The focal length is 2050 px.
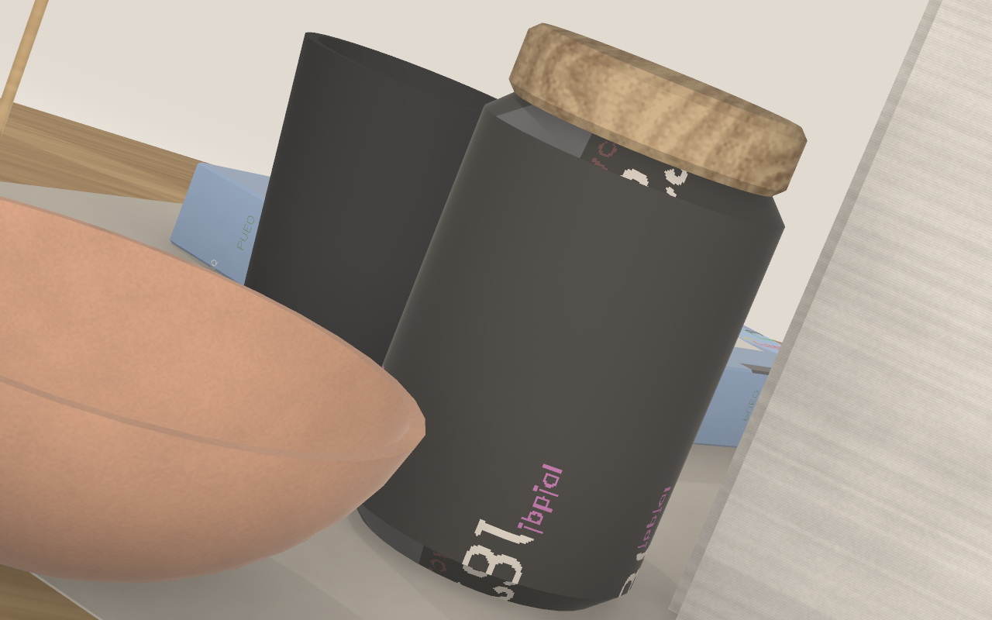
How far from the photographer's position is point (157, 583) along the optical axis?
35.3cm

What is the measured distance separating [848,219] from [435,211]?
0.11 m

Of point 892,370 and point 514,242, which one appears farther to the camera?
point 892,370

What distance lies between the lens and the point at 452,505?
1.337 ft

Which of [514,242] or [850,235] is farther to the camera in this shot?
[850,235]

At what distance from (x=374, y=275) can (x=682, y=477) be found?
0.429 ft

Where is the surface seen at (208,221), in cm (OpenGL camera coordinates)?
(-8.5, 2.6, -60.9)

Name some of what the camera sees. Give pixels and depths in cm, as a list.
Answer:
- jar [577,318]: 39.9 cm

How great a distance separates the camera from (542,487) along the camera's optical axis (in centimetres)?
40.5

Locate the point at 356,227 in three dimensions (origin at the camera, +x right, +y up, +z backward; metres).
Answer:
(-0.033, 0.020, -0.493)

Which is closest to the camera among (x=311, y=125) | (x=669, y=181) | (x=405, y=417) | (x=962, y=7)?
(x=405, y=417)

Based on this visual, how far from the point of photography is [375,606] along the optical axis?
1.259ft

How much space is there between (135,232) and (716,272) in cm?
25.9

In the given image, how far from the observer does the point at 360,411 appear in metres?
0.38

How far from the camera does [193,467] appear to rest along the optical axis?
30.5 centimetres

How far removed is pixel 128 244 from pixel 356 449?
72 mm

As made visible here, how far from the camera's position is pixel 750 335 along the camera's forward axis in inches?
27.75

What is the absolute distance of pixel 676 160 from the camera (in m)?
0.40
